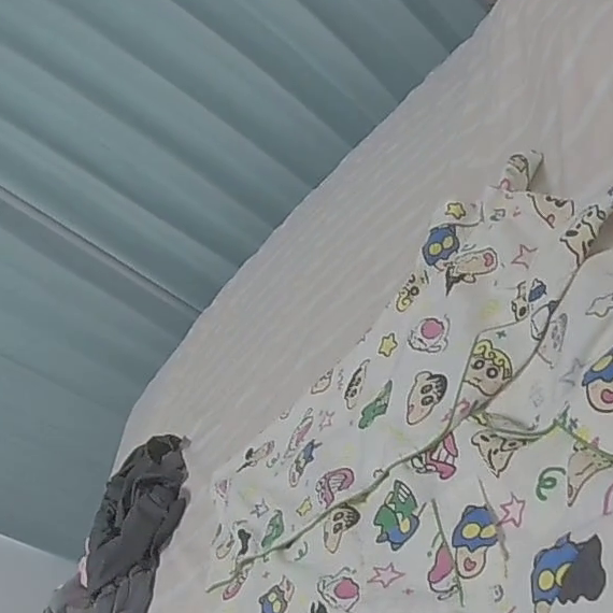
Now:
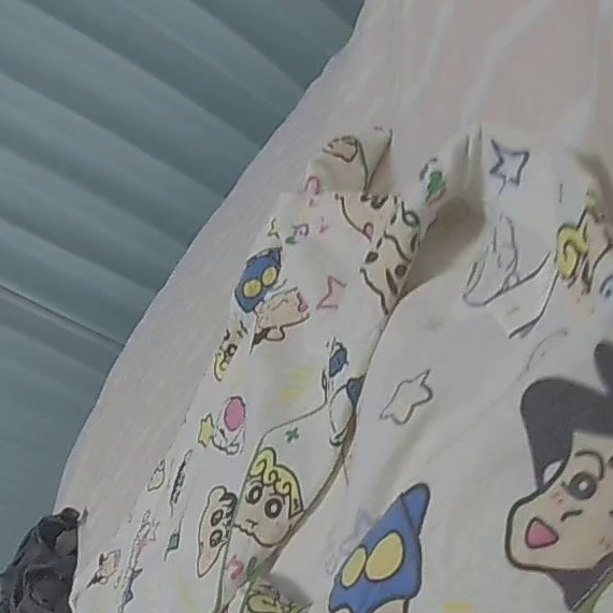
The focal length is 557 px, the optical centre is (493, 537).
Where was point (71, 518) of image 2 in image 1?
[174, 442]
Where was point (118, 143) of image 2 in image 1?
[213, 121]
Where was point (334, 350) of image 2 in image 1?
[533, 286]
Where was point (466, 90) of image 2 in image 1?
out of view
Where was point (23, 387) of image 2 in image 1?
[89, 338]
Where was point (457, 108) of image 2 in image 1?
[612, 151]
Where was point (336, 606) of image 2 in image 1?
[588, 385]
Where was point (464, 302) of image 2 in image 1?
out of view
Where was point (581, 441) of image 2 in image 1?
out of view
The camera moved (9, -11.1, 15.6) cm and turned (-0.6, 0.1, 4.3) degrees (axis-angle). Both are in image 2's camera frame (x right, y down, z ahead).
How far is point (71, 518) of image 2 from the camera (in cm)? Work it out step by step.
Match in image 1: (174, 442)
Lens distortion: too large to triangulate
Depth: about 77.8 cm
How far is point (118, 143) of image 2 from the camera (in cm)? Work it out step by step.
Match in image 1: (213, 121)
Lens distortion: too large to triangulate
Depth: about 109.9 cm
